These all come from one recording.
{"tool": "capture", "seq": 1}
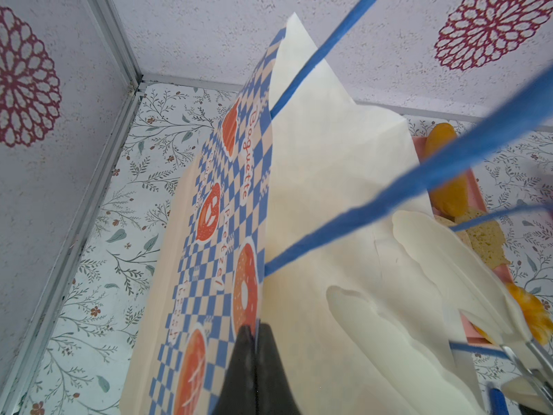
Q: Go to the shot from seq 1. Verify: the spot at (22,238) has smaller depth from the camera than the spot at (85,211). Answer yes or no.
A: Yes
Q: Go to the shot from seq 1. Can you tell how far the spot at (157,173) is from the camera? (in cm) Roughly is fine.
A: 44
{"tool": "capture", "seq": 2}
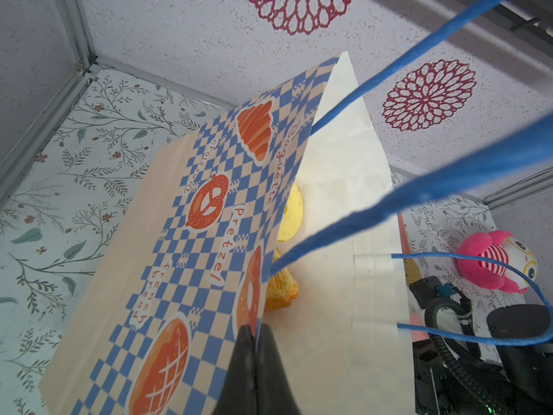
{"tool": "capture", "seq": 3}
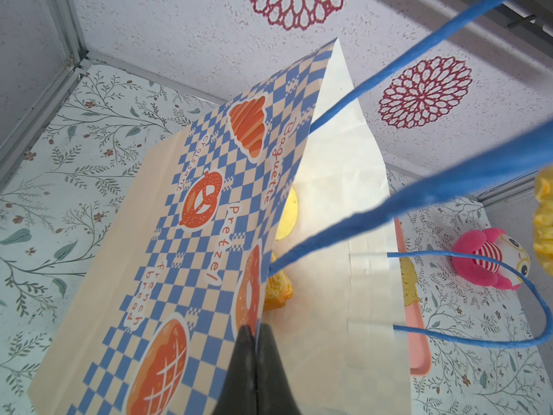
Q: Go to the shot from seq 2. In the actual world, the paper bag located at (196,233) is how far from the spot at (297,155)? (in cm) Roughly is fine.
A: 10
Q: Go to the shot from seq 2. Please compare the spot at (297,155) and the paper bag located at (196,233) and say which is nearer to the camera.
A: spot at (297,155)
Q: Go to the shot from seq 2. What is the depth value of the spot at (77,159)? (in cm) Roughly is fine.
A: 37
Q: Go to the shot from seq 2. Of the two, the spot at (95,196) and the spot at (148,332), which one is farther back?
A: spot at (95,196)
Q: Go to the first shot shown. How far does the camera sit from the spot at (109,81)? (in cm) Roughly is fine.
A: 49
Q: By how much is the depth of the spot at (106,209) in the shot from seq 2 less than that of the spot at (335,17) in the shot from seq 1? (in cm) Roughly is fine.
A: 10
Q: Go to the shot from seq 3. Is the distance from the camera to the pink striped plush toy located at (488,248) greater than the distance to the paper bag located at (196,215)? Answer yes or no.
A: Yes
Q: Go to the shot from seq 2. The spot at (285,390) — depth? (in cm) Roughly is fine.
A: 6
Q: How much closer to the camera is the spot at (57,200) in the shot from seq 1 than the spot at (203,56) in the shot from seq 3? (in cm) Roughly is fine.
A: 9
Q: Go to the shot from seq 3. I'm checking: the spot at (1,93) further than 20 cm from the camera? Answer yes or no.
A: Yes
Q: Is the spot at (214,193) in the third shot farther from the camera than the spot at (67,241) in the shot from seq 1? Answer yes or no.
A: No
